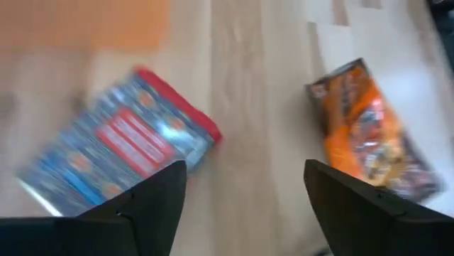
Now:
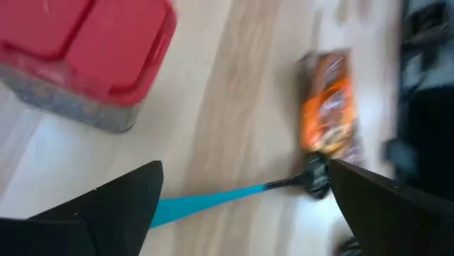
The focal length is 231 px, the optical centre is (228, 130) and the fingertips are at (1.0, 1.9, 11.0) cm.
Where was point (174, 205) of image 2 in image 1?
out of view
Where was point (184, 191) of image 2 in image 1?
out of view
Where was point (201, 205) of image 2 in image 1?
out of view
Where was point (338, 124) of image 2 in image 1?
[380, 145]
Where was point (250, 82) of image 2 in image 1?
[257, 141]
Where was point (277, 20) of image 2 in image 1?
[265, 58]
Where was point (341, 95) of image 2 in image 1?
[371, 112]
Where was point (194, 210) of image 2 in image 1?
out of view
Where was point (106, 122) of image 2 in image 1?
out of view
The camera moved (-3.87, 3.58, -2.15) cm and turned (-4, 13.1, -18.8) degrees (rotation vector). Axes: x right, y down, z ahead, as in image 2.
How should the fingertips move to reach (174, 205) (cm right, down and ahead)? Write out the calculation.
In image 1: out of view, so can't triangulate
Estimated depth ~ 14.9 cm
Right of the camera = (x - centre x) * depth / focal length = (174 - 228) * 14.9 / 231 = -3.5 cm
Down from the camera = (y - centre y) * depth / focal length = (205 - 130) * 14.9 / 231 = 4.8 cm
From the fingertips = (right, down, depth) - fingertips = (-3.5, 4.8, 14.9) - (1.0, 1.9, 11.0) = (-4.5, 2.9, 3.9) cm
Would the fingertips close on that exact spot? no
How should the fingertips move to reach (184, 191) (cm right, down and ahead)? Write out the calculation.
In image 1: out of view, so can't triangulate
Estimated depth ~ 16.1 cm
Right of the camera = (x - centre x) * depth / focal length = (184 - 228) * 16.1 / 231 = -3.1 cm
Down from the camera = (y - centre y) * depth / focal length = (191 - 130) * 16.1 / 231 = 4.3 cm
From the fingertips = (right, down, depth) - fingertips = (-3.1, 4.3, 16.1) - (1.0, 1.9, 11.0) = (-4.1, 2.4, 5.1) cm
Would the fingertips close on that exact spot? no
